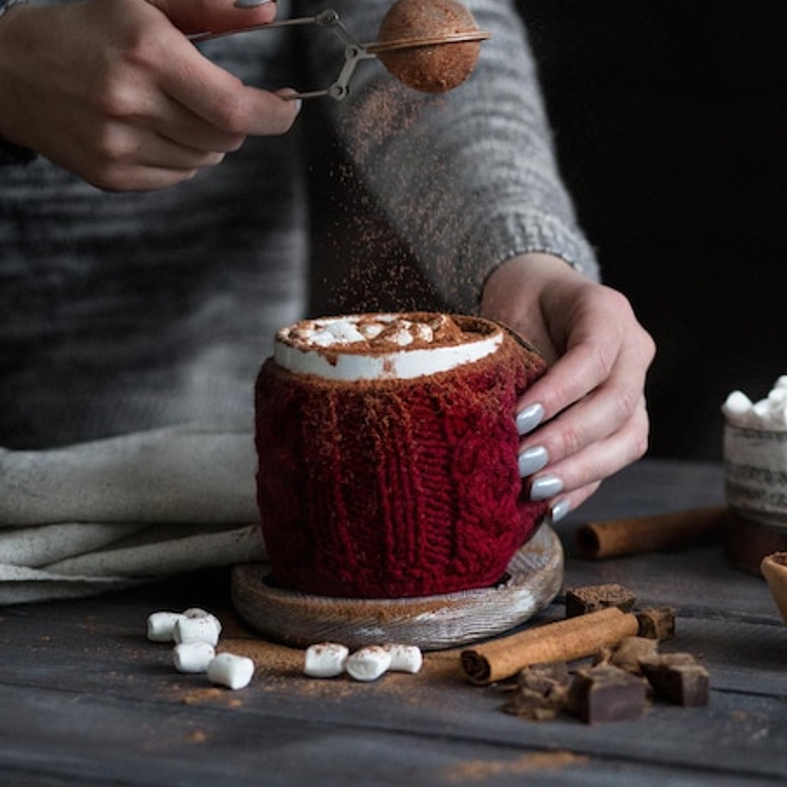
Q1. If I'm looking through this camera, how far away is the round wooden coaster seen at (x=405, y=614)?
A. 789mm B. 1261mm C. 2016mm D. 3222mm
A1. A. 789mm

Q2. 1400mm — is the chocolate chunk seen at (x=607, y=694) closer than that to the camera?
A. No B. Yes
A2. B. Yes

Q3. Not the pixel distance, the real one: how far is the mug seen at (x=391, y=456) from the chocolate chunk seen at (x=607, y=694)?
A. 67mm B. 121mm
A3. B. 121mm

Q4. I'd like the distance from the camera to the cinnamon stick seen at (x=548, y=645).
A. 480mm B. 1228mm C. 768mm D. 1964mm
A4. C. 768mm

